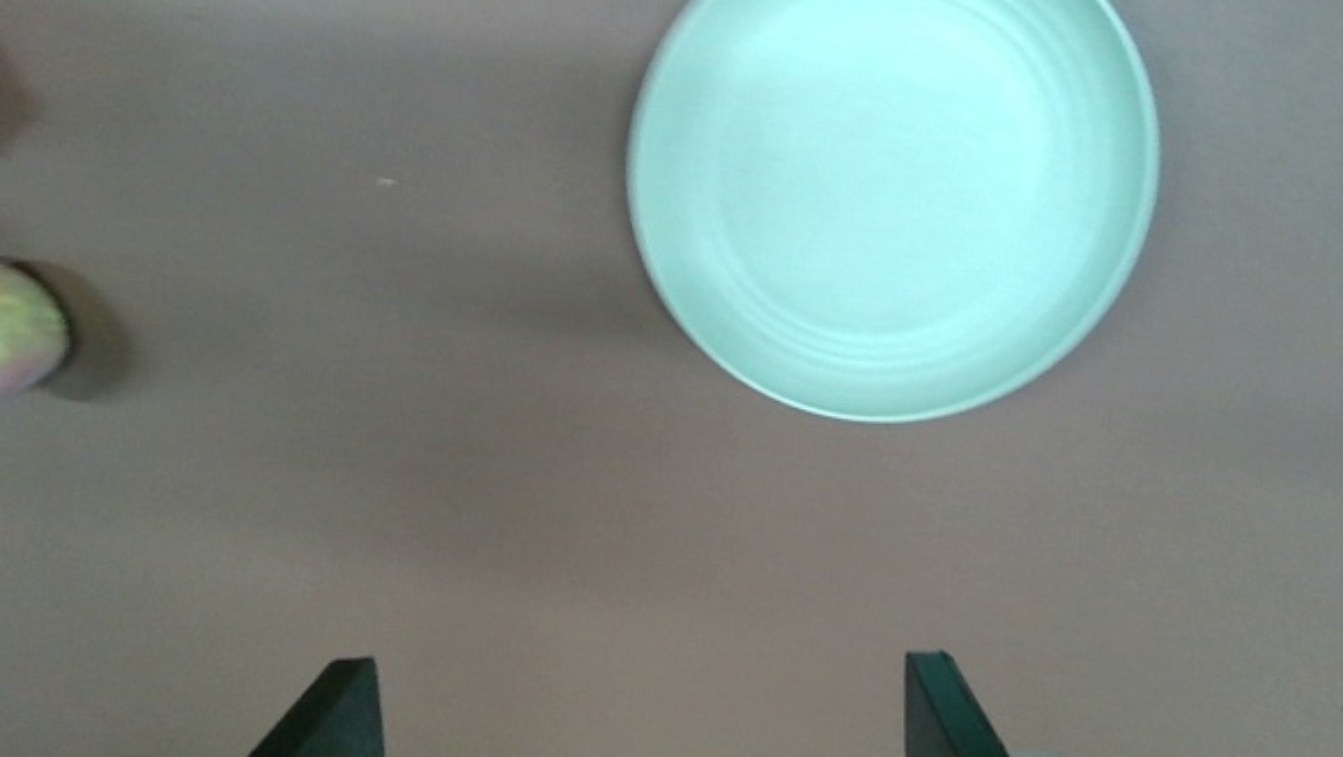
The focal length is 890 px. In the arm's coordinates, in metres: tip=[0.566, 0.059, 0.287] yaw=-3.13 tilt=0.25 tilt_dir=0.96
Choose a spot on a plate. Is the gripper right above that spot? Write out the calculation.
Plate: pixel (893, 171)
Going straight down, the gripper lands at: (759, 289)
Error right in the picture ≈ 0.060 m
Error up in the picture ≈ 0.055 m
Picture right, in the arm's axes = (cos(yaw), sin(yaw)) = (cos(-3.13), sin(-3.13)) = (-1.000, -0.012)
Picture up, in the arm's axes = (-sin(yaw), cos(yaw)) = (0.012, -1.000)
Move = error right × picture right + error up × picture up = 0.060 × (-1.000, -0.012) + 0.055 × (0.012, -1.000) = (-0.059, -0.056) m
Target = tip + move = (0.566, 0.059) + (-0.059, -0.056) = (0.507, 0.003) m
Distance to move = √((-0.059)² + (-0.056)²) = 0.081 m
Lined up (within 0.02 m)? 0.081 ≥ 0.02, so no
